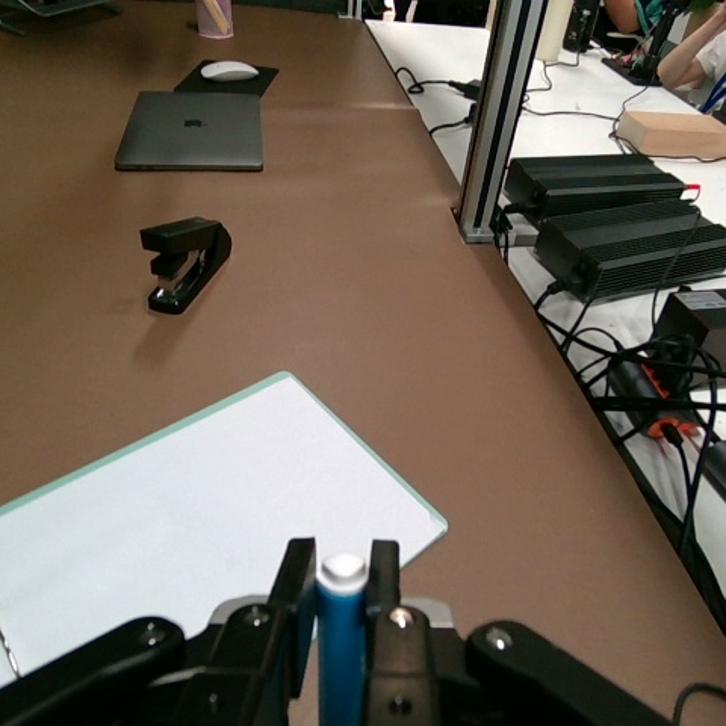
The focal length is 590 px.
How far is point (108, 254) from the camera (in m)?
0.683
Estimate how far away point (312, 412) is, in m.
0.529
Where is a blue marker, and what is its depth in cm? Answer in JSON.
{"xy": [342, 575], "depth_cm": 13.8}
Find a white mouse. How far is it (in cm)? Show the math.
Pixel: (224, 68)
Edge pixels: (201, 71), (256, 71)
Span in pixels = 256 - 201 = 55 px
True span ~ 10.8 cm
Depth = focal length * true span / span in pixels = 590 * 10.8 / 55 = 115.9 cm
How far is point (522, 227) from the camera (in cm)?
84.6
